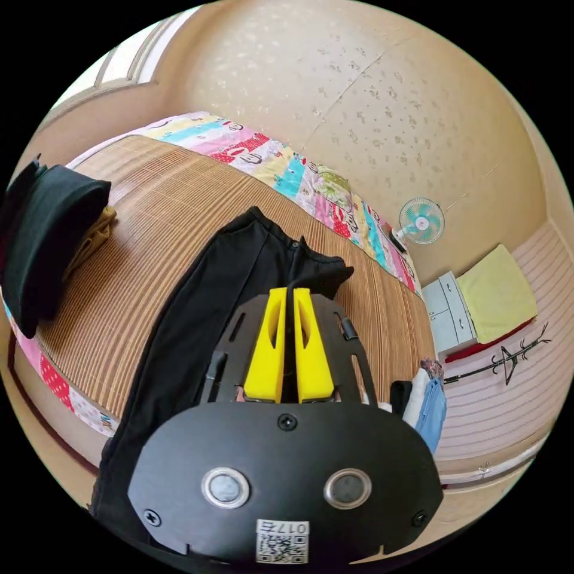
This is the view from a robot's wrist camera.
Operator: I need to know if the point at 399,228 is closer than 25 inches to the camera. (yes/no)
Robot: no
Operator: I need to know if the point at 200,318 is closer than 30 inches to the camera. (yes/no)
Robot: yes
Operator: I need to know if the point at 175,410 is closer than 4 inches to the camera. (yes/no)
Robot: no
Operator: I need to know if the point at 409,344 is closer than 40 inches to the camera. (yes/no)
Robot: yes
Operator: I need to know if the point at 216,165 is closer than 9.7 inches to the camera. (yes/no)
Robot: no
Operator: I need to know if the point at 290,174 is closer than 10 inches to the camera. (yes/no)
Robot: no
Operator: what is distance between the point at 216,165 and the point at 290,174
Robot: 16.4 inches
